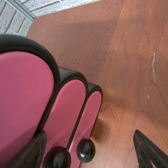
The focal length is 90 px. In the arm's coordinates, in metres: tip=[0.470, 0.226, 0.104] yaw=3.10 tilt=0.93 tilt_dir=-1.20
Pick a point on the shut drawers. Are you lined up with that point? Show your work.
Shut drawers: pixel (3, 94)
Going straight down, the gripper lands at: (114, 130)
Gap right in the picture ~ -0.024 m
Gap up in the picture ~ 0.027 m
Picture right, in the arm's axes = (cos(yaw), sin(yaw)) = (cos(3.10), sin(3.10)) = (-0.999, 0.042)
Picture up, in the arm's axes = (-sin(yaw), cos(yaw)) = (-0.042, -0.999)
Move = gap right * picture right + gap up * picture up = -0.024 * (-0.999, 0.042) + 0.027 * (-0.042, -0.999) = (0.023, -0.028) m
Target = tip + move = (0.470, 0.226) + (0.023, -0.028) = (0.493, 0.198) m
Length of the move = sqrt(0.023**2 + (-0.028)**2) = 0.036 m
Lined up (within 0.02 m)? 0.036 >= 0.02, so no
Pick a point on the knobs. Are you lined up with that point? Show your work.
Knobs: pixel (86, 150)
Going straight down, the gripper lands at: (114, 130)
Gap right in the picture ~ -0.031 m
Gap up in the picture ~ -0.024 m
Picture right, in the arm's axes = (cos(yaw), sin(yaw)) = (cos(3.10), sin(3.10)) = (-0.999, 0.042)
Picture up, in the arm's axes = (-sin(yaw), cos(yaw)) = (-0.042, -0.999)
Move = gap right * picture right + gap up * picture up = -0.031 * (-0.999, 0.042) + (-0.024) * (-0.042, -0.999) = (0.032, 0.023) m
Target = tip + move = (0.470, 0.226) + (0.032, 0.023) = (0.502, 0.249) m
Length of the move = sqrt(0.032**2 + 0.023**2) = 0.039 m
Lined up (within 0.02 m)? 0.039 >= 0.02, so no
